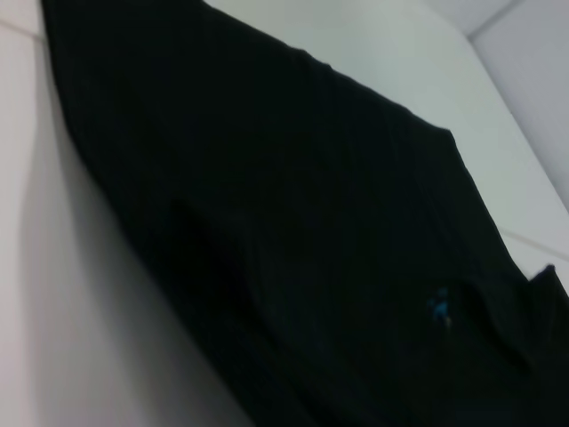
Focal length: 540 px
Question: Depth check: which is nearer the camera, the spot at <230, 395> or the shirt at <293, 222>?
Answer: The spot at <230, 395>.

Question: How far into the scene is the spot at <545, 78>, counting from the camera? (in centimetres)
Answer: 101.6 centimetres.

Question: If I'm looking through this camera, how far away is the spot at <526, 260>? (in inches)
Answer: 25.9 inches.

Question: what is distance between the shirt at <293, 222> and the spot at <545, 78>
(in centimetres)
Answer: 85.5 centimetres.

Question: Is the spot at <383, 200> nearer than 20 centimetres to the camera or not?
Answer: No.

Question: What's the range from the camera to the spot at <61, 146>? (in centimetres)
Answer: 27.0 centimetres.

